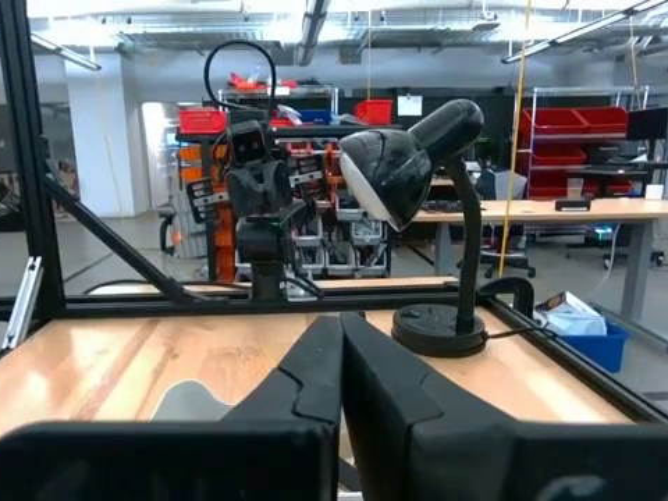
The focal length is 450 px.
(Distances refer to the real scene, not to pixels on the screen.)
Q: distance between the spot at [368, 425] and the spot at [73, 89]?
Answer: roughly 5.796 m
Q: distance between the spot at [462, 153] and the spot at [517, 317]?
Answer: roughly 0.283 m
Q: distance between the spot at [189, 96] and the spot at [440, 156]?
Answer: roughly 5.141 m
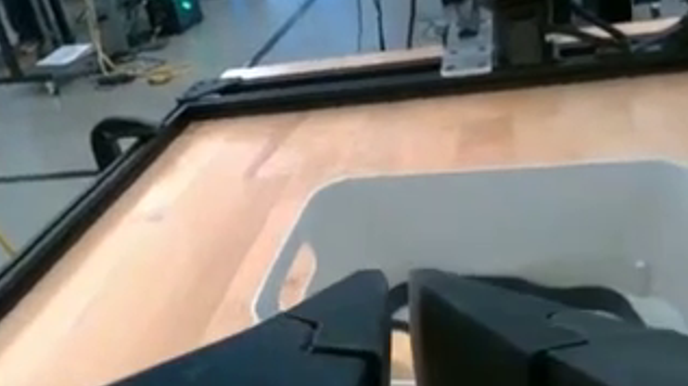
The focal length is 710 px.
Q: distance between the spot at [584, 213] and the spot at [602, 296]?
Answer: roughly 0.045 m
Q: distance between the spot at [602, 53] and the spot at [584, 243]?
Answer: roughly 0.361 m
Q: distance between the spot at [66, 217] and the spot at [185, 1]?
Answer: roughly 4.185 m
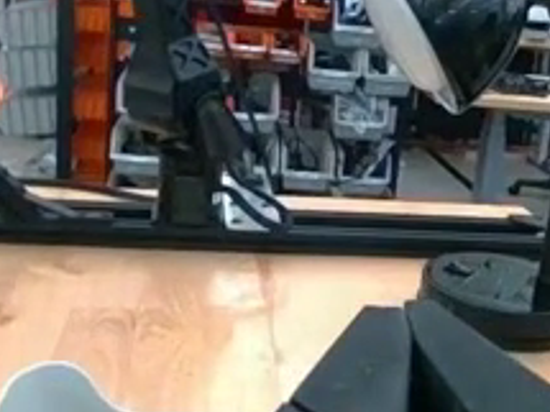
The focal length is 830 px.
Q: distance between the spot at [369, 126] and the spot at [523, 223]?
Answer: roughly 1.535 m
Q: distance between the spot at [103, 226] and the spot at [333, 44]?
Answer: roughly 1.675 m
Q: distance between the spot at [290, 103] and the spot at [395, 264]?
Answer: roughly 1.727 m
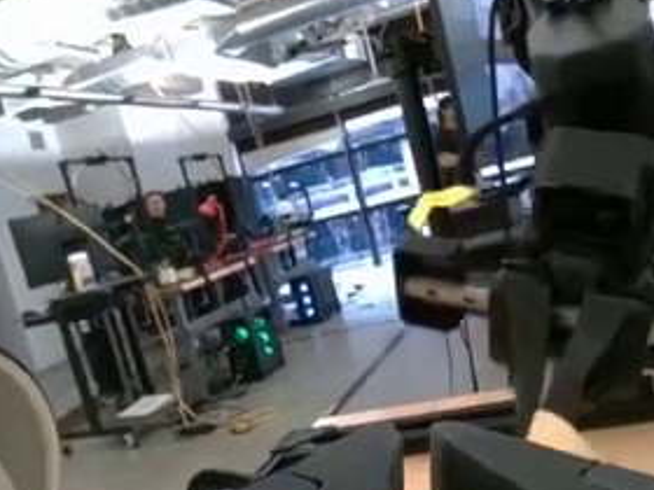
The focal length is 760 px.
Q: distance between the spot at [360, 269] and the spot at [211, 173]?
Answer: roughly 1.208 m
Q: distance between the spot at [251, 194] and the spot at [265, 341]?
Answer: roughly 1.006 m
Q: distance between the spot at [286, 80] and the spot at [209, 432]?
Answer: roughly 2.446 m
